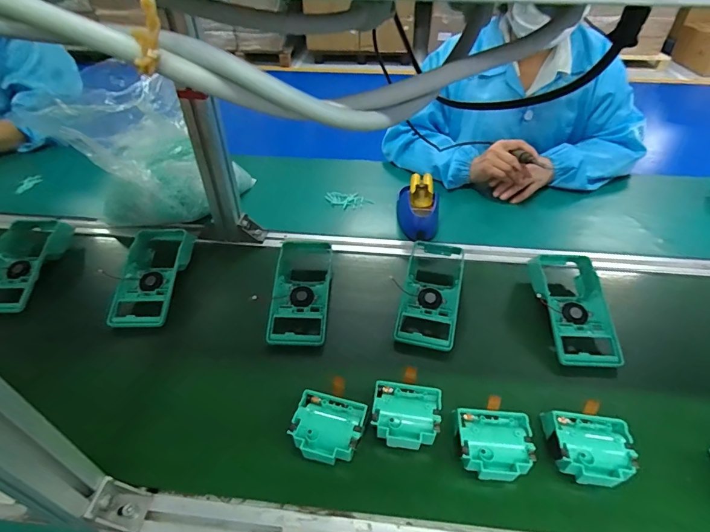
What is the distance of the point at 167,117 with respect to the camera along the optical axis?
672 millimetres

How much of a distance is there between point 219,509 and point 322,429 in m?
0.123

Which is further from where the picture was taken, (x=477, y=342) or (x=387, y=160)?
(x=387, y=160)

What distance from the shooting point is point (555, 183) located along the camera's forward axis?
83.8cm

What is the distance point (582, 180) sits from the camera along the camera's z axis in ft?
2.717

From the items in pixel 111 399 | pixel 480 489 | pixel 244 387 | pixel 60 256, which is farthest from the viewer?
pixel 60 256

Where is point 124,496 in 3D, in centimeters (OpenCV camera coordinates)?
(-22.4, 22.4, 39.5)

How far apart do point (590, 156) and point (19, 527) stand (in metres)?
1.029

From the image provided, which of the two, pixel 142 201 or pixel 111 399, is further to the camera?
pixel 142 201

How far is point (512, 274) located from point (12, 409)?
0.626 metres

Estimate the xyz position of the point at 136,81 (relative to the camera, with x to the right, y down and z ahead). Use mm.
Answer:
(-328, -277, 609)

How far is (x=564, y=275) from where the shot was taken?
655 mm

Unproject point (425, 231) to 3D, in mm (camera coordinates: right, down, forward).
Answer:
(123, -60, 712)

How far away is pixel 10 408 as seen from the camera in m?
0.292

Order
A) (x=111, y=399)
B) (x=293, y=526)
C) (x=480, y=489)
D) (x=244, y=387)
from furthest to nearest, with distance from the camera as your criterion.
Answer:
(x=111, y=399), (x=244, y=387), (x=480, y=489), (x=293, y=526)

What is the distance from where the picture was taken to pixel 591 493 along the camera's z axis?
43.2cm

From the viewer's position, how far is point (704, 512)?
406 millimetres

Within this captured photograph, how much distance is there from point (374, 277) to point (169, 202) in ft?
1.213

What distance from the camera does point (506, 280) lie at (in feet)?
2.131

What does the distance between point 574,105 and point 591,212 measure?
25.6cm

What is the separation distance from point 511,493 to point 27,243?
77.9cm

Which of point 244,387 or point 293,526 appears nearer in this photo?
point 293,526

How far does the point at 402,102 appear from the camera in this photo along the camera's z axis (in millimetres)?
148
